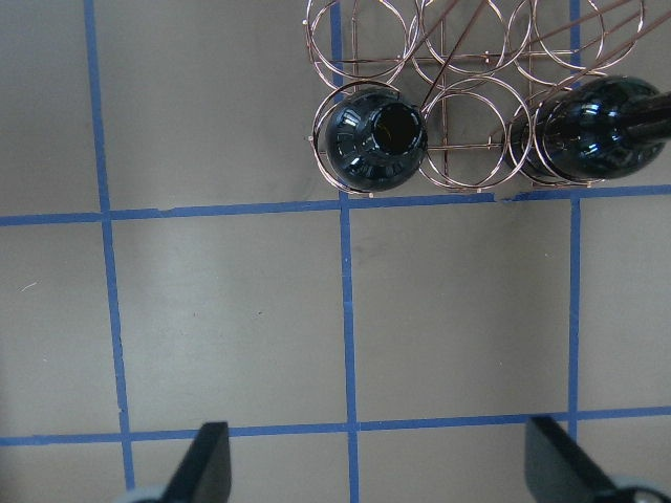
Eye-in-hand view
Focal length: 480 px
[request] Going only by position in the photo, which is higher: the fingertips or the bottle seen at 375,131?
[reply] The bottle seen at 375,131 is higher in the photo.
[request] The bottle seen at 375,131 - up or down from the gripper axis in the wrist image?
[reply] Needs to go up.
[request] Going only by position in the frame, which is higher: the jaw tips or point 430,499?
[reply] The jaw tips are higher in the frame.
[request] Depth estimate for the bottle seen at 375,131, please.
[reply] I'd say 24 centimeters.
